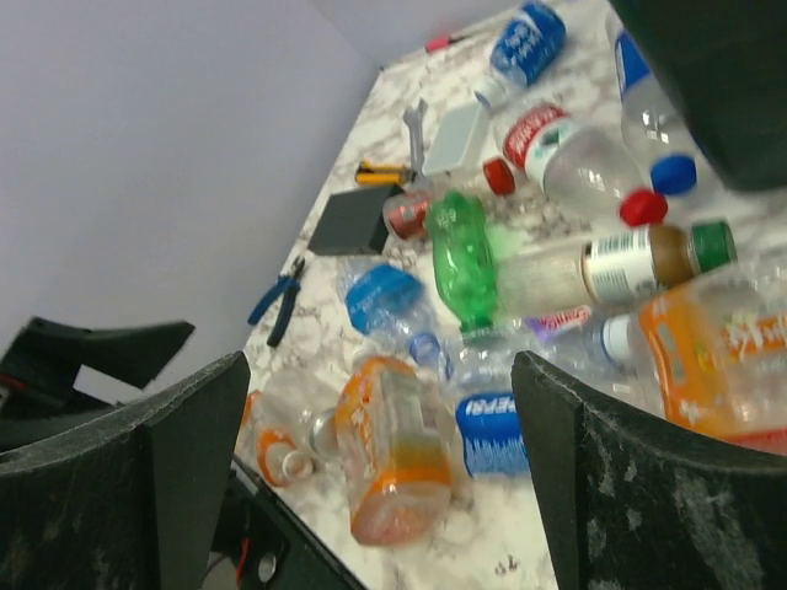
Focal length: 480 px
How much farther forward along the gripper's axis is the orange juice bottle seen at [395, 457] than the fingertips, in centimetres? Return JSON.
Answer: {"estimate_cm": 7}
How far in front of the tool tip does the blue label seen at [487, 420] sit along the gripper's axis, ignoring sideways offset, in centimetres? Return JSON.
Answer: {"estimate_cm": 8}
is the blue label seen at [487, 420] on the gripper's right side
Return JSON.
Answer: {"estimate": true}
